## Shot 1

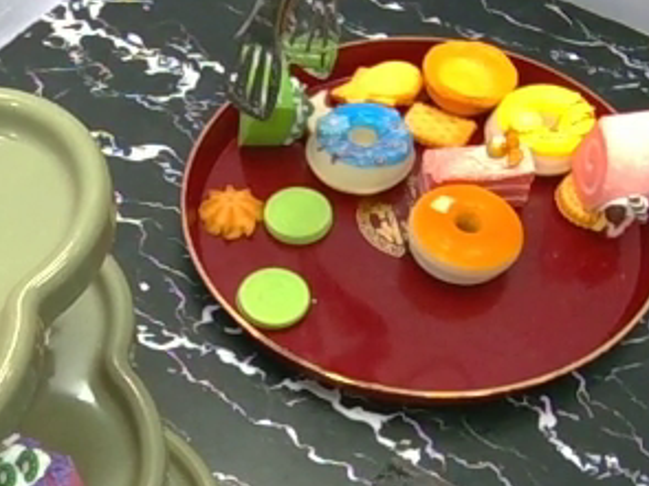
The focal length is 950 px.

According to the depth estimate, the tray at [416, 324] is 61.0 centimetres from the camera.
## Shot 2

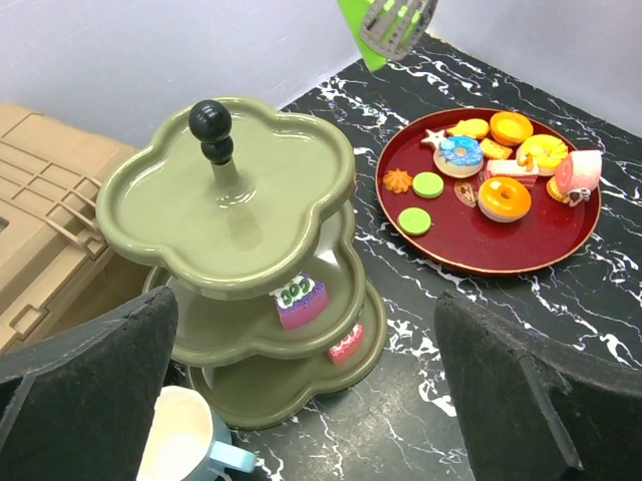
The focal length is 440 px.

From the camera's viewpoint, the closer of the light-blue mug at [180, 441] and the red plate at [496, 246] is the light-blue mug.
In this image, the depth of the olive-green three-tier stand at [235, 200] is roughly 34.0 centimetres.
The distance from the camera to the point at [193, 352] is 37.9 centimetres.
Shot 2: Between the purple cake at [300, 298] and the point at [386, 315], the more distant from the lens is the point at [386, 315].
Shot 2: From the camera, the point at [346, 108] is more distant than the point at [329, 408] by 27.8 centimetres.
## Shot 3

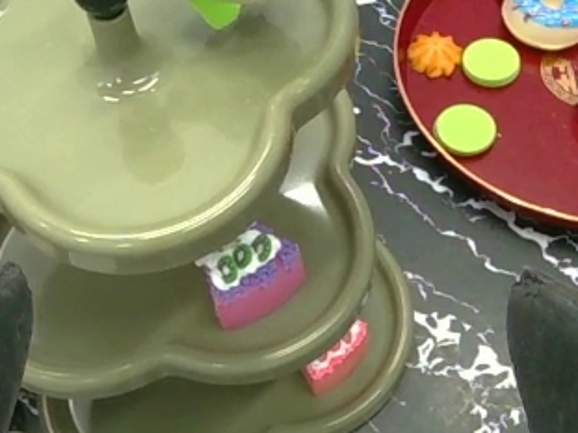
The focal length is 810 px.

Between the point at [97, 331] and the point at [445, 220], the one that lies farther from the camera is the point at [445, 220].
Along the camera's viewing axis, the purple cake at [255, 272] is 37.5 centimetres out.
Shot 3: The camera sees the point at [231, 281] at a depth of 37.4 centimetres.
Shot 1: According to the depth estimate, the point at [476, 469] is 55.5 centimetres from the camera.
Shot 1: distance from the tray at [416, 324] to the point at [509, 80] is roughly 20.2 centimetres
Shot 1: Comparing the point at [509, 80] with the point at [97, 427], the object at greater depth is the point at [509, 80].
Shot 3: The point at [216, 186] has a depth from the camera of 30.2 centimetres.
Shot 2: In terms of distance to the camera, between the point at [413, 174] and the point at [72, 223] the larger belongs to the point at [413, 174].
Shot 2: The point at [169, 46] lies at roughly 60.5 centimetres from the camera.
